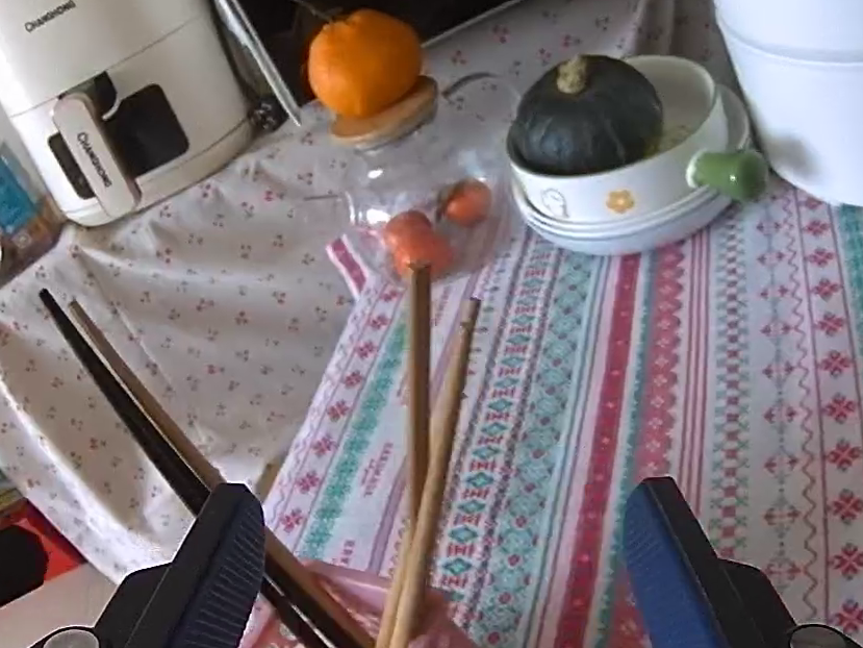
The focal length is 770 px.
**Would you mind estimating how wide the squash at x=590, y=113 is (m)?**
Side to side, the width of the squash at x=590, y=113 is about 0.097 m.

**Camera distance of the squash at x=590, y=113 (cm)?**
The estimated depth of the squash at x=590, y=113 from the camera is 47.5 cm.

